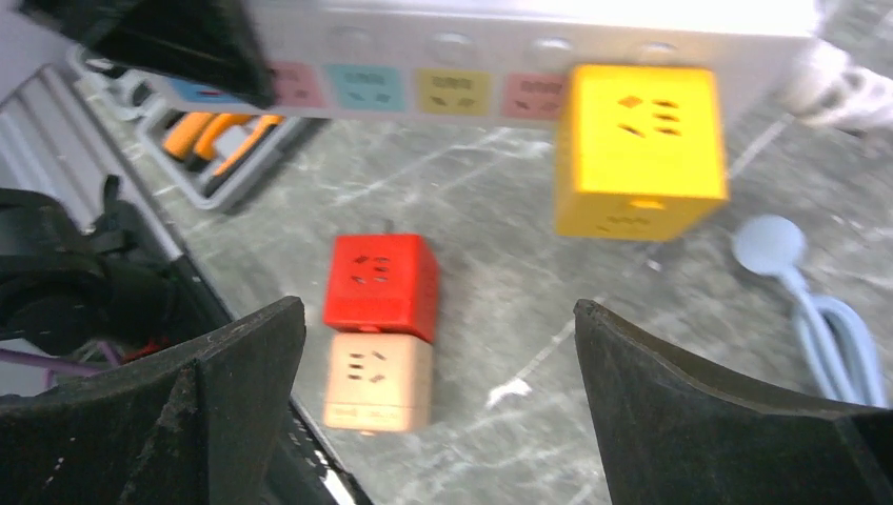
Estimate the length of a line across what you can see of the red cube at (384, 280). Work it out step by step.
Actual size: about 6.2 cm
Endpoints: (378, 332), (390, 234)
Size in pixels = sqrt((390 - 378)^2 + (332 - 234)^2) = 99 px
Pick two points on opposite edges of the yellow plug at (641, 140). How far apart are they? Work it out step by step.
Actual size: about 7.3 cm
Endpoints: (639, 239), (644, 67)
Size in pixels = sqrt((644 - 639)^2 + (239 - 67)^2) = 172 px
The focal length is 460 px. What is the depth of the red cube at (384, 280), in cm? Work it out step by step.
Depth = focal length * actual size / size in pixels = 460 * 6.2 / 99 = 28.8 cm
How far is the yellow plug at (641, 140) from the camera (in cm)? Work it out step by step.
Depth = focal length * actual size / size in pixels = 460 * 7.3 / 172 = 19.5 cm
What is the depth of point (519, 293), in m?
0.329
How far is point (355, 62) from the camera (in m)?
0.202
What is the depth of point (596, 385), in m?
0.125
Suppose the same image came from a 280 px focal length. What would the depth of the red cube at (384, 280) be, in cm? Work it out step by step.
Depth = focal length * actual size / size in pixels = 280 * 6.2 / 99 = 17.5 cm
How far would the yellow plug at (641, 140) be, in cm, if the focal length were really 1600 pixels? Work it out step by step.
Depth = focal length * actual size / size in pixels = 1600 * 7.3 / 172 = 67.9 cm
